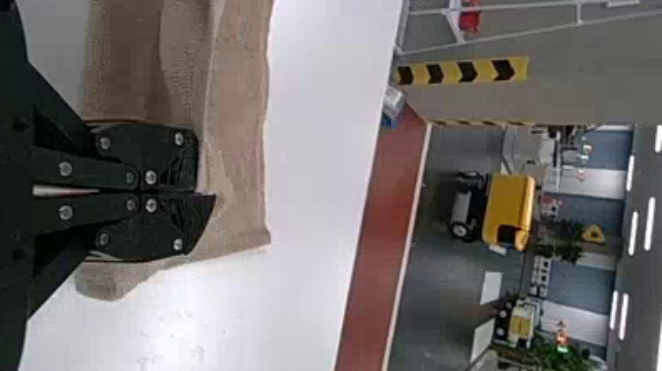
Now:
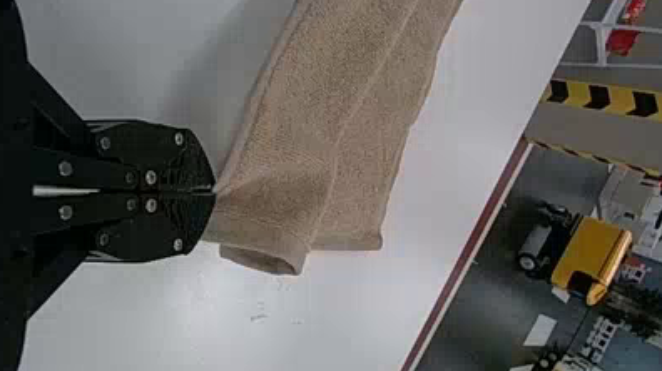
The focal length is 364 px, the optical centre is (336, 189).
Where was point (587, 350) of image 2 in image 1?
[534, 288]
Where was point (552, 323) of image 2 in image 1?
[499, 276]
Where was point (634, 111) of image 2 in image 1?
[498, 77]
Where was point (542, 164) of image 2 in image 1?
[444, 140]
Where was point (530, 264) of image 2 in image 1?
[462, 231]
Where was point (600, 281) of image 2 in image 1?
[522, 227]
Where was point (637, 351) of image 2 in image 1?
[572, 275]
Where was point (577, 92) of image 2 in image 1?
[450, 71]
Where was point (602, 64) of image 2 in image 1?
[462, 42]
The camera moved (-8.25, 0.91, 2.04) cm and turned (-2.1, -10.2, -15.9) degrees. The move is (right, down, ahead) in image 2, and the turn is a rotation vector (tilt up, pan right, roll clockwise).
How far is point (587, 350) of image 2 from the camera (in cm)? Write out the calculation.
In image 1: (534, 288)
Lens distortion: small
Corrected for the turn = (534, 288) rotated by (2.1, 10.2, 15.9) degrees = (585, 349)
Disparity in x = 585 - 587 = -2 px, too small to triangulate
Depth: about 1191.5 cm
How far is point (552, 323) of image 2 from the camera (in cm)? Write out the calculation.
In image 1: (499, 276)
Lens distortion: small
Corrected for the turn = (499, 276) rotated by (2.1, 10.2, 15.9) degrees = (549, 324)
Disparity in x = 549 - 552 = -3 px, too small to triangulate
Depth: about 659.2 cm
